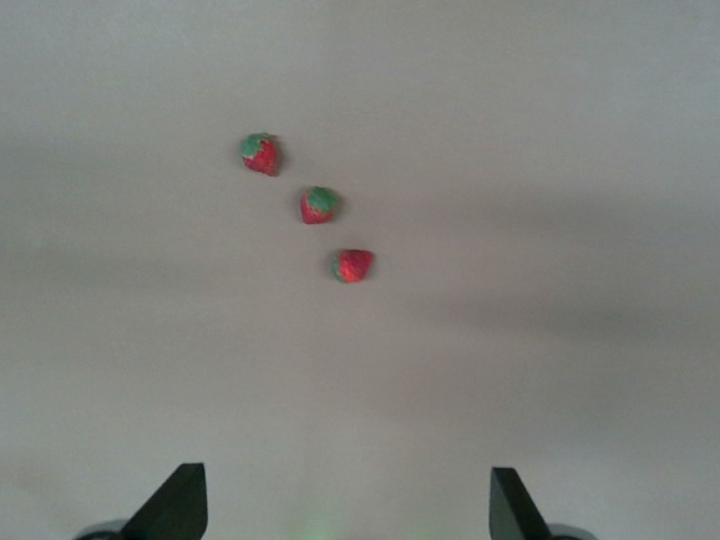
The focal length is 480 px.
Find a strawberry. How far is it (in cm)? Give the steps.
Position in the image: (260, 154)
Edges: (259, 133), (259, 171)
Span in the image = 171 - 133 = 38 px
Physical span ≈ 3.1 cm
Distance from the camera = focal length * physical span / span in the image = 480 * 3.1 / 38 = 39.2 cm
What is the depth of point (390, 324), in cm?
50.1
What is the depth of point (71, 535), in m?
0.646
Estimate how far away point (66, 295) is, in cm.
49.1
